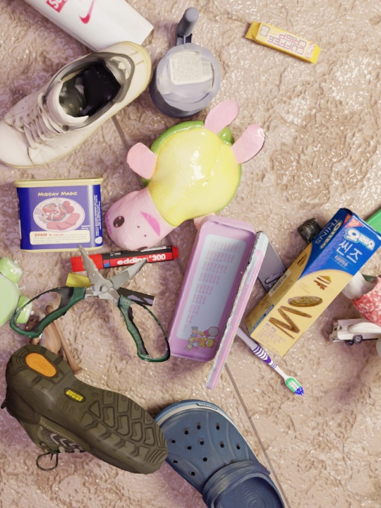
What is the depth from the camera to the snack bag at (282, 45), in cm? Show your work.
Edge pixels: (248, 28), (319, 54)
True size across the view: about 9.9 cm
Apparent size = sqrt((319 - 248)^2 + (54 - 28)^2) = 76 px
Focal length: about 650 px
Distance = focal length * true size / apparent size = 650 * 9.9 / 76 = 84.7 cm
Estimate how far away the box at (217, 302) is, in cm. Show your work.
Edge pixels: (259, 231), (206, 388)
True size across the view: about 21.1 cm
Apparent size = sqrt((259 - 206)^2 + (388 - 231)^2) = 166 px
Distance = focal length * true size / apparent size = 650 * 21.1 / 166 = 82.6 cm
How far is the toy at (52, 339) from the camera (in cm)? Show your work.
Edge pixels: (46, 306), (76, 374)
True size across the view: about 10.3 cm
Apparent size = sqrt((76 - 46)^2 + (374 - 306)^2) = 74 px
Distance = focal length * true size / apparent size = 650 * 10.3 / 74 = 90.5 cm
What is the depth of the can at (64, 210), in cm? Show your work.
Edge pixels: (18, 213), (102, 213)
True size across the view: about 11.0 cm
Apparent size = 102 - 18 = 84 px
Distance = focal length * true size / apparent size = 650 * 11.0 / 84 = 85.1 cm
